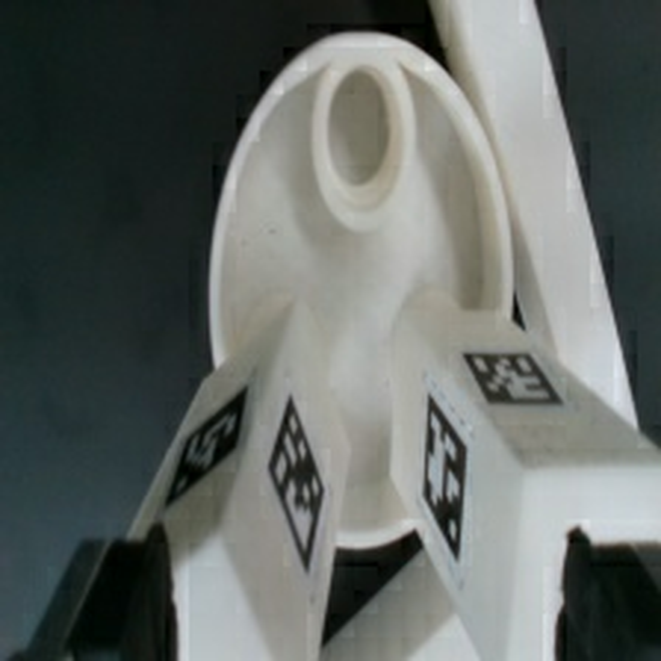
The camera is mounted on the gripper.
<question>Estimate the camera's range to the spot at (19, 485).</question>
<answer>19 centimeters</answer>
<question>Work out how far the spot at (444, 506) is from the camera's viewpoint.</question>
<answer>14 centimeters</answer>
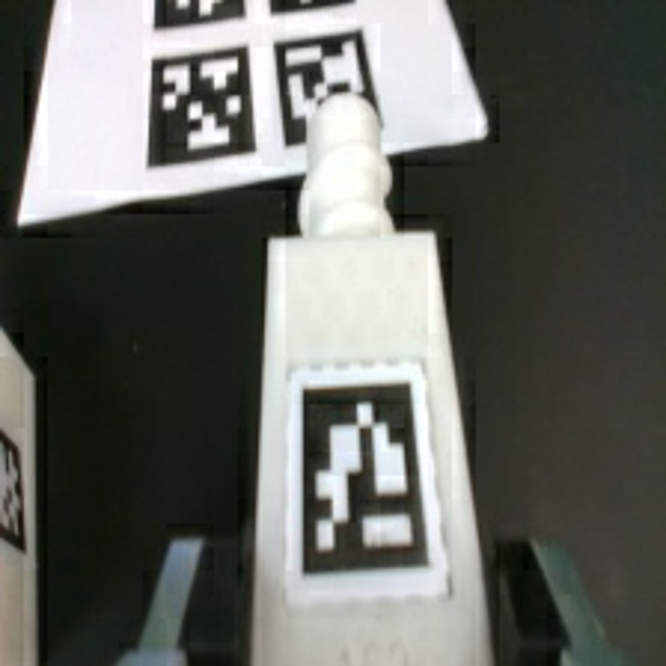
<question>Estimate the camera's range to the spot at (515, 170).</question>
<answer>22 centimeters</answer>
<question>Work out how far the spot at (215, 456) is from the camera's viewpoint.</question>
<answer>16 centimeters</answer>
